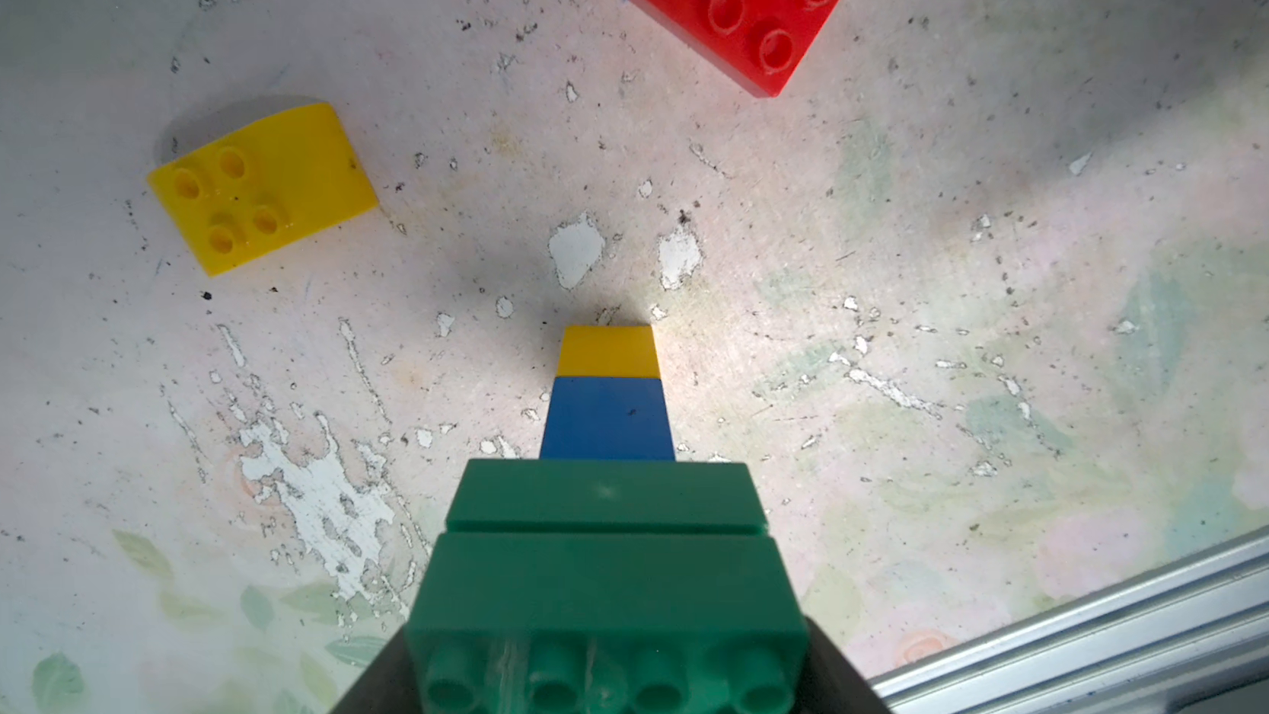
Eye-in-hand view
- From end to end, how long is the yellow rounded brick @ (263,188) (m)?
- 0.057m
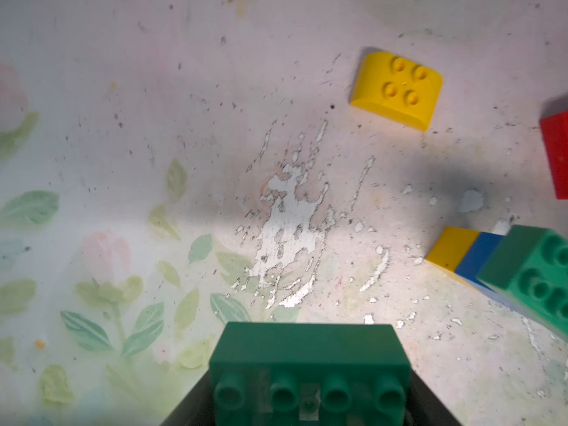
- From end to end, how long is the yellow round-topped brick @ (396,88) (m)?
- 0.061m
